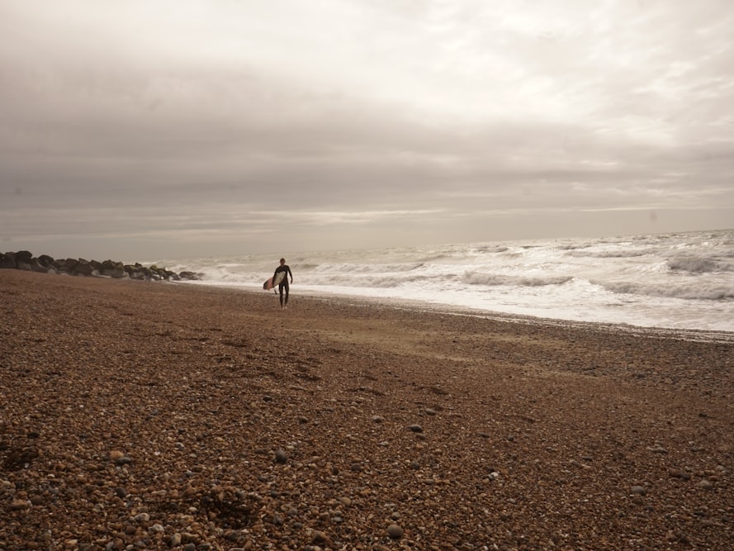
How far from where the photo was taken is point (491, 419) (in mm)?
6390

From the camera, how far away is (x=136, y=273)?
1535 inches

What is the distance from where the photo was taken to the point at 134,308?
1257 centimetres

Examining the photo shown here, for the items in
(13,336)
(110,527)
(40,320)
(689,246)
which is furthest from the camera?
(689,246)

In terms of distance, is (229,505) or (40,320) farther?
(40,320)

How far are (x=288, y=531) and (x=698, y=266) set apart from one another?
3226 cm

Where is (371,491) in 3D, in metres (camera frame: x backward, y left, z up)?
(-4.30, -0.04, -1.84)

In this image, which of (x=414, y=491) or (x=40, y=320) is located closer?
(x=414, y=491)

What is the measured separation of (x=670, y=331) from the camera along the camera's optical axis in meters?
13.9

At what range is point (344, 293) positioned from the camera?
27.9 meters

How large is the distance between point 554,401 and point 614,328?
8541mm

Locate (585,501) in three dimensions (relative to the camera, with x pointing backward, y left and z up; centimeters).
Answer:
(-451, -197, -203)

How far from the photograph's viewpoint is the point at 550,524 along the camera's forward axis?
4090mm

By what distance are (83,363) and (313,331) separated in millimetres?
6244

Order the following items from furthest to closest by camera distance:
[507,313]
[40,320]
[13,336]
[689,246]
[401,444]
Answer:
[689,246], [507,313], [40,320], [13,336], [401,444]

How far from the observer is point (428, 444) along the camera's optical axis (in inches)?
213

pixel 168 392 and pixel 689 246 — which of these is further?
pixel 689 246

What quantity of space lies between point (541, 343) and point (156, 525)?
1057 cm

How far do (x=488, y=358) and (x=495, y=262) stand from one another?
1438 inches

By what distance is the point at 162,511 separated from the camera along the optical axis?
3.65 metres

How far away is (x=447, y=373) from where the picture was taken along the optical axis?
8.66 m

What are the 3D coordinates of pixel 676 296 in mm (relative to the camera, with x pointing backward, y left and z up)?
(-20480, -12704, -887)

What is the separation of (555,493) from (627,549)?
803mm
